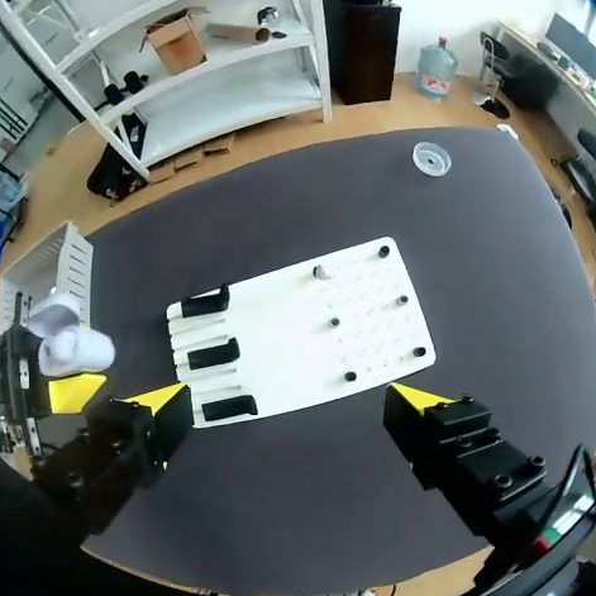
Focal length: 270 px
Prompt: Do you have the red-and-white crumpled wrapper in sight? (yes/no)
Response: no

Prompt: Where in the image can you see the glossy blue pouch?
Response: I can't see the glossy blue pouch here.

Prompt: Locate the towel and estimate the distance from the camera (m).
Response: I can't spot any towel.

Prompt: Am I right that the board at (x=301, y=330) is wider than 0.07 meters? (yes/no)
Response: yes

